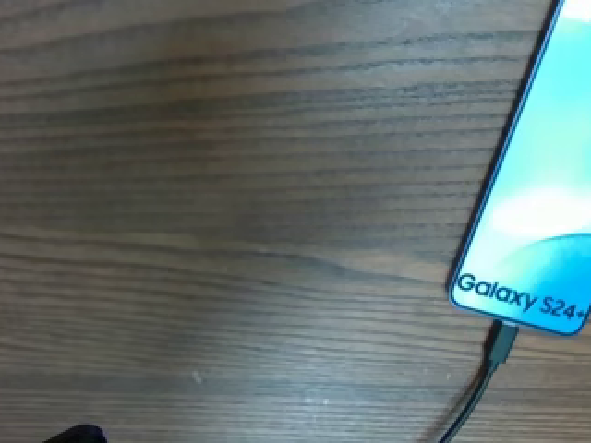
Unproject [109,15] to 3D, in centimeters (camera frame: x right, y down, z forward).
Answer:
(-7.4, -8.5, 26.9)

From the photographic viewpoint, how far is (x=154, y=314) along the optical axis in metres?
0.30

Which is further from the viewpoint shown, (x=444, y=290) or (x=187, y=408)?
(x=187, y=408)

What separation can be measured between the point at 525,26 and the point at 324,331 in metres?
0.17

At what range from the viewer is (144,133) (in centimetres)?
28.1

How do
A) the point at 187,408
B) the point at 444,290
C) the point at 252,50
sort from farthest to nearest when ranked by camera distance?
the point at 187,408
the point at 444,290
the point at 252,50

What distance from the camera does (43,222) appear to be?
0.29m

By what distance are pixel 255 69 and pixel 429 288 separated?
0.13m

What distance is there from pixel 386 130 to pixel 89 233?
0.472ft

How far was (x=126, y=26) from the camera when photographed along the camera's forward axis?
270 millimetres

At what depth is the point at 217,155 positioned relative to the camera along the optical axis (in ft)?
0.93

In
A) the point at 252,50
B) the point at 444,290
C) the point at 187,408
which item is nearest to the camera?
the point at 252,50

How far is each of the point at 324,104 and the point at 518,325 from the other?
14.9 centimetres

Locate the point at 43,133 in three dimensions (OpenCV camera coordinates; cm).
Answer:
(-10.6, -3.7, 28.3)

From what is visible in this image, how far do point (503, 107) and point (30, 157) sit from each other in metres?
0.21

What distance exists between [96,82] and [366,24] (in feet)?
0.39

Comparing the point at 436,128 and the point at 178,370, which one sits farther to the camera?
the point at 178,370

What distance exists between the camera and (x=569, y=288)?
0.28 meters

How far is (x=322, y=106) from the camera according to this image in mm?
275

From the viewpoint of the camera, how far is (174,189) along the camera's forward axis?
0.29m

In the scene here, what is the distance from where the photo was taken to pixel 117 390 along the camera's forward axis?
12.44 inches

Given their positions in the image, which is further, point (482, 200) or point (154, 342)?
point (154, 342)

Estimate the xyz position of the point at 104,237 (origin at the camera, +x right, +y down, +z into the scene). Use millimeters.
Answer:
(-85, 8, 295)
